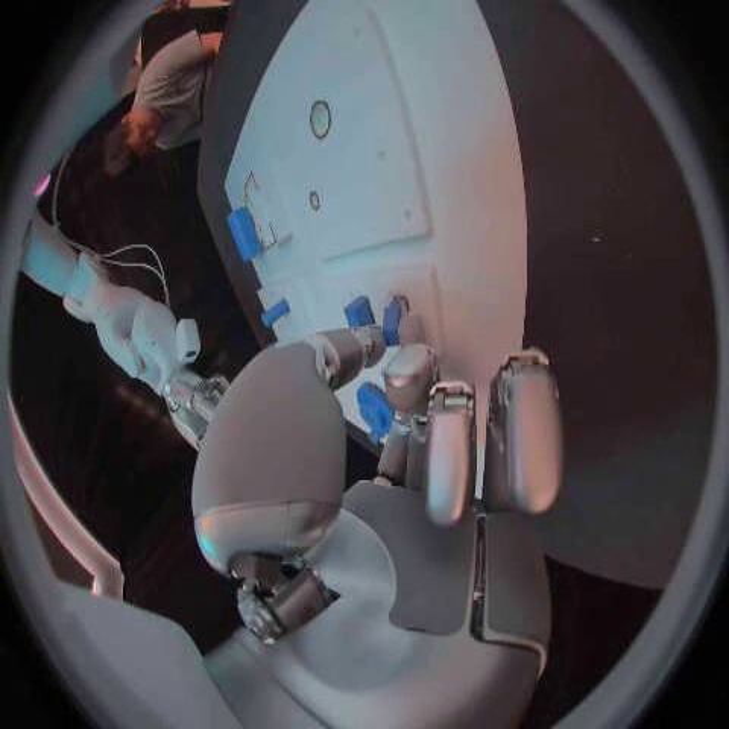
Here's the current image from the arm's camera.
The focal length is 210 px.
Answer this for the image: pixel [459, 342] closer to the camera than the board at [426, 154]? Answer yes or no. no
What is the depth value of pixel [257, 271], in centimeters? Approximately 31.0 centimeters.
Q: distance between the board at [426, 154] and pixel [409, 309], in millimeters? Estimated: 78 millimeters.
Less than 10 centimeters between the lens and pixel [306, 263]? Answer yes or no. no
